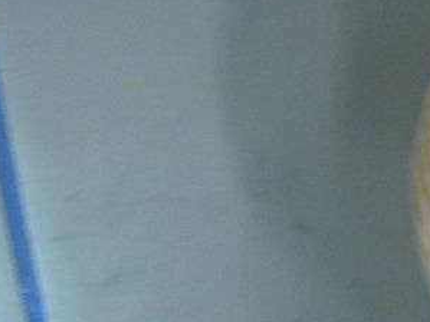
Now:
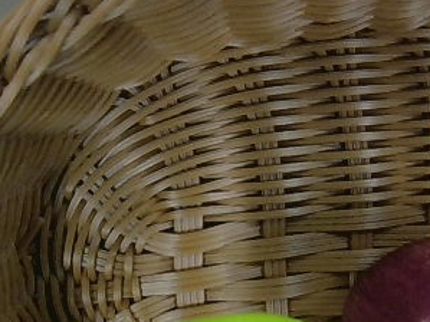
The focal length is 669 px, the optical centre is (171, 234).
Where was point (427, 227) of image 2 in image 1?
out of view
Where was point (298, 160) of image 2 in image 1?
out of view
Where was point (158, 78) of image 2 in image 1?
out of view
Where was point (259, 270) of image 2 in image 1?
out of view
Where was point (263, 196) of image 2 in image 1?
out of view
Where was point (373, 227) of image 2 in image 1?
out of view
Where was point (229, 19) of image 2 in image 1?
out of view
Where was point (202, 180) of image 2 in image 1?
out of view
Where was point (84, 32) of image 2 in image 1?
out of view
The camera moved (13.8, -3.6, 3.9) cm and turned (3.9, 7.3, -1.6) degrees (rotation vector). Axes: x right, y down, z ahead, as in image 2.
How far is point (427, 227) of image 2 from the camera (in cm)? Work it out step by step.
Same point in image 1: out of view, so can't triangulate
Depth ≈ 26.0 cm
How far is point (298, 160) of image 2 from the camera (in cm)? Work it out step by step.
Same point in image 1: out of view, so can't triangulate
Depth ≈ 25.2 cm
